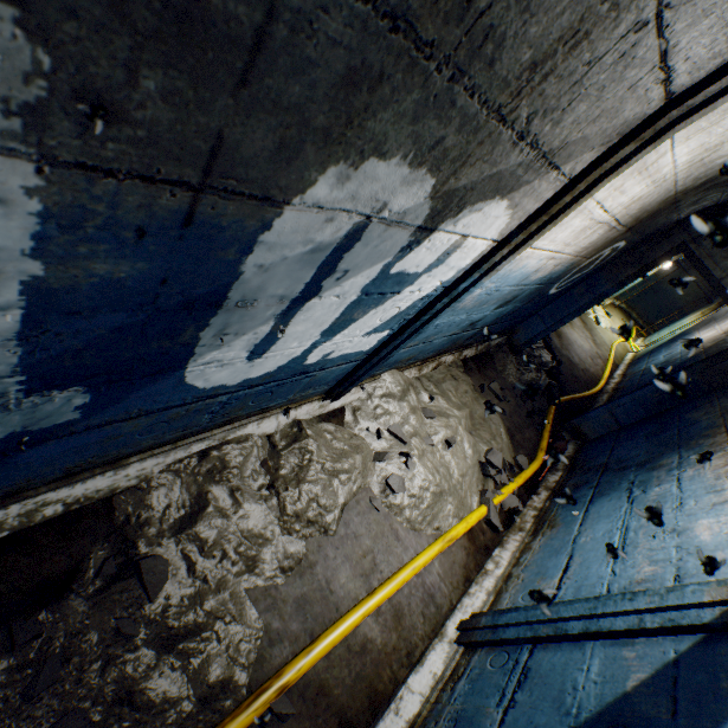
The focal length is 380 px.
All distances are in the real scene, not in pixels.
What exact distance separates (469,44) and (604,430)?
5.11 m

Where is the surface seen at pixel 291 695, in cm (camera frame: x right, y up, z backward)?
(-32, -149, -169)

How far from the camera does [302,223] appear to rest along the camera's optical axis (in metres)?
0.85

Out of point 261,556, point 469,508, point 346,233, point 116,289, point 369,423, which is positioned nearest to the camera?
point 116,289

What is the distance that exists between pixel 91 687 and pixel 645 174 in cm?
316

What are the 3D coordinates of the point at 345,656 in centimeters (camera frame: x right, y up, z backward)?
(-10, -148, -191)

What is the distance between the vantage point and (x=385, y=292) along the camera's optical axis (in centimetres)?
149

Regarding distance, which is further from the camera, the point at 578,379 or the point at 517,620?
the point at 578,379

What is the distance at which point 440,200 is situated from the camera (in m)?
1.08

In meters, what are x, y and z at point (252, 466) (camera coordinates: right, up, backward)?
(-0.62, -0.58, -2.12)

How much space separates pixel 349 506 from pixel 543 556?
145cm

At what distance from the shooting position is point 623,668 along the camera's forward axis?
1481mm

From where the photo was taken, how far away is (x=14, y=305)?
644 mm

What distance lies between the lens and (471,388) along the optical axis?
3979 millimetres

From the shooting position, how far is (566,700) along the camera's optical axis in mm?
1486

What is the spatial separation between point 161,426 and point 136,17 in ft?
4.55

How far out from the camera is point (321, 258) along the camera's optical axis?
3.35ft

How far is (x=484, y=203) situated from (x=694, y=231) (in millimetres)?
4057

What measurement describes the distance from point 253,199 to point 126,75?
0.28m

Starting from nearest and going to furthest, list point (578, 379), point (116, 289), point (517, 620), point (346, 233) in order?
point (116, 289) < point (346, 233) < point (517, 620) < point (578, 379)

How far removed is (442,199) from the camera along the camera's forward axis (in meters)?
1.08

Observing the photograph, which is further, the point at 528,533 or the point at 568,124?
the point at 528,533

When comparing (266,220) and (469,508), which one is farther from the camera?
(469,508)
